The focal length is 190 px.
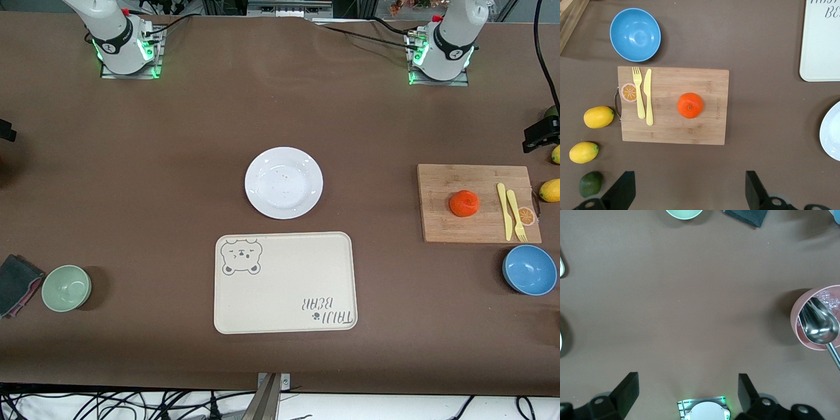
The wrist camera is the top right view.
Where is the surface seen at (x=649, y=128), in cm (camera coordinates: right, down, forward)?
(-16.1, 7.6, 59.8)

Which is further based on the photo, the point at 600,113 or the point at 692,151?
the point at 692,151

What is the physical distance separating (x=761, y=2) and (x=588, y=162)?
2.448 feet

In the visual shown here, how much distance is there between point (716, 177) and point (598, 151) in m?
0.407

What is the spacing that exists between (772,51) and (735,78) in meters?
0.131

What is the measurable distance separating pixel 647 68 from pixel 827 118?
569mm

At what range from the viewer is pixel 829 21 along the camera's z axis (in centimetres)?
52.0

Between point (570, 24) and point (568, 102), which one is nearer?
point (570, 24)

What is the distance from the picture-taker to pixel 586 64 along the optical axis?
22.28 inches

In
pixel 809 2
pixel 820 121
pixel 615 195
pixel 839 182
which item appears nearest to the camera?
pixel 615 195

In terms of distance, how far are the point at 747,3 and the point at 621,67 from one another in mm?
406

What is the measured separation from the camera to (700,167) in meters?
0.636

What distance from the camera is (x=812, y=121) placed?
59.1cm

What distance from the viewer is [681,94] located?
22.37 inches

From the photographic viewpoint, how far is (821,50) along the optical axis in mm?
538

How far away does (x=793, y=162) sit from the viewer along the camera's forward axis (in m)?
0.625

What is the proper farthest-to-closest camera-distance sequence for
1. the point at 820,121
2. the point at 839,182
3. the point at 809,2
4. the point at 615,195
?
the point at 839,182, the point at 820,121, the point at 809,2, the point at 615,195

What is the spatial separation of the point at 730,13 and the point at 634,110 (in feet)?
1.321

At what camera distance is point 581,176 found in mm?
655

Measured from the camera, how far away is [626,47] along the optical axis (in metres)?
0.524

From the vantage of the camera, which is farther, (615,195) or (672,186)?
(672,186)

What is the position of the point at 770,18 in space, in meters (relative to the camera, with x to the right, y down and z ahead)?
(0.199, -0.247, 0.525)

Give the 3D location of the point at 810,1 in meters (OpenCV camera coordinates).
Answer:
(0.306, -0.288, 0.509)
